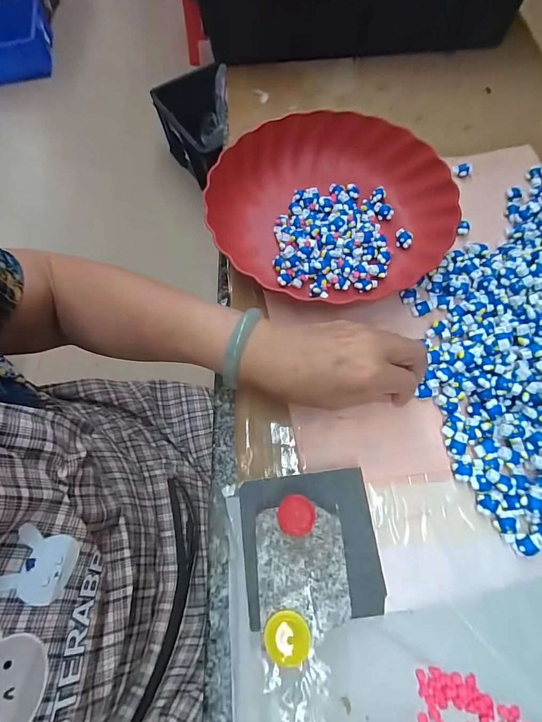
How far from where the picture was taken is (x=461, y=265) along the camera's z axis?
1.189 feet

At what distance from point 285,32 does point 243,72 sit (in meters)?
0.22

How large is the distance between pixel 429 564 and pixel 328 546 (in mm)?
88

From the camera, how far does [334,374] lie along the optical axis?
0.25 meters

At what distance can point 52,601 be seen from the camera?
0.603 feet

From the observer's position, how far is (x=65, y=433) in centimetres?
22.1

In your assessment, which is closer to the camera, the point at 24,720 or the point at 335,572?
the point at 24,720

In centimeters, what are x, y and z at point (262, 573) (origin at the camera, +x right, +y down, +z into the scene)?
(-0.6, 14.5, 24.1)

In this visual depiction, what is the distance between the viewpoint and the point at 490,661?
244mm

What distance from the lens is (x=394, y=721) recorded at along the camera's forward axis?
0.775 ft

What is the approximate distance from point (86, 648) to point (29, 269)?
277mm

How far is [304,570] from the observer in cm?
24.0

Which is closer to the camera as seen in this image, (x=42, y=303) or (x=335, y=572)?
(x=335, y=572)

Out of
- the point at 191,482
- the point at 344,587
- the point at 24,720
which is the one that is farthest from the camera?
the point at 191,482

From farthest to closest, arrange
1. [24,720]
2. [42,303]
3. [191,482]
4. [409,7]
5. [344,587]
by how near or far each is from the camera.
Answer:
[409,7] > [191,482] > [42,303] > [344,587] > [24,720]

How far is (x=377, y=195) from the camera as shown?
40.0 cm

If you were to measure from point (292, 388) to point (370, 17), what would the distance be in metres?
0.63

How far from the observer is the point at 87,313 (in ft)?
0.98

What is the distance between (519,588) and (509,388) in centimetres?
14.9

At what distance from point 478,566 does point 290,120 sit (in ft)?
1.56

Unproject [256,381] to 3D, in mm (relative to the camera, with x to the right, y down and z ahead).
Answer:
(-11, 15, 265)

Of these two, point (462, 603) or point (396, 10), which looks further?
point (396, 10)

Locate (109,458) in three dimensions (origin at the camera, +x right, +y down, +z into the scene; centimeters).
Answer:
(-14.2, 8.6, 31.2)
